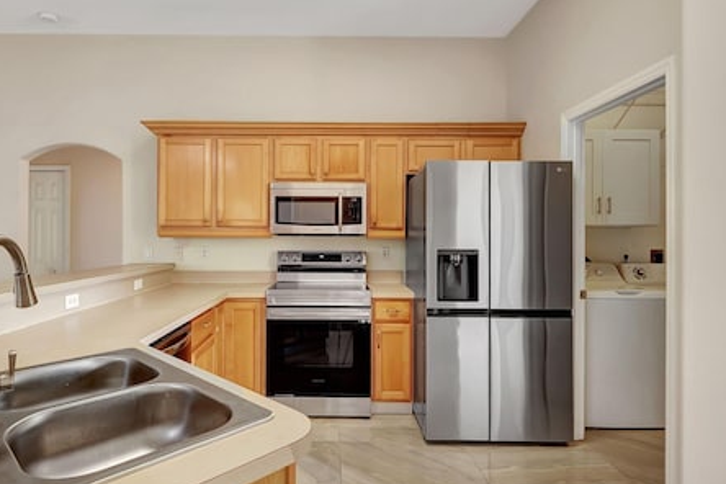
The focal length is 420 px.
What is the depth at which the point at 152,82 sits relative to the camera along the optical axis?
147 inches

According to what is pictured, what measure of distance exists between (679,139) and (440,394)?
6.14ft

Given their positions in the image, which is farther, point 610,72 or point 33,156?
point 33,156

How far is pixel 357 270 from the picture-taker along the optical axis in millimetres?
3633

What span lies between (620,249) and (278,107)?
3.23m

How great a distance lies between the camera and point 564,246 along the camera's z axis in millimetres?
2769

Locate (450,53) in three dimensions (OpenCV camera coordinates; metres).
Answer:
(0.79, -1.75, 3.96)

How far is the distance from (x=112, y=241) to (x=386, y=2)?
4.61m

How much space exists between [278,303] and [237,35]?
8.05 ft

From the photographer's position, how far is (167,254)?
12.2ft

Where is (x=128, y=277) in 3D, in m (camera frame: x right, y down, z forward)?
(-1.56, 0.23, 2.67)

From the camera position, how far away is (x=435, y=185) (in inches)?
109

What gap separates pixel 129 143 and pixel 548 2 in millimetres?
3646

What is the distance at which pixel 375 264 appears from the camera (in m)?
3.84

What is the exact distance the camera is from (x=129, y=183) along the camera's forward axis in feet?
12.2

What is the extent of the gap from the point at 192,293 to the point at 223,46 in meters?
2.31

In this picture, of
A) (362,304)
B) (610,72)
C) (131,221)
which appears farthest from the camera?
(131,221)

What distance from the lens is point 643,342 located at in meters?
3.01

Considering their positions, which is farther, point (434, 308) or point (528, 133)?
point (528, 133)

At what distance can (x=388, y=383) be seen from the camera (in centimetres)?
315

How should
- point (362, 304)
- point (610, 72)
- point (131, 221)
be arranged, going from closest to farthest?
1. point (610, 72)
2. point (362, 304)
3. point (131, 221)

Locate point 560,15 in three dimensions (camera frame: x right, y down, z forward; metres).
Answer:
(1.35, -1.57, 3.04)
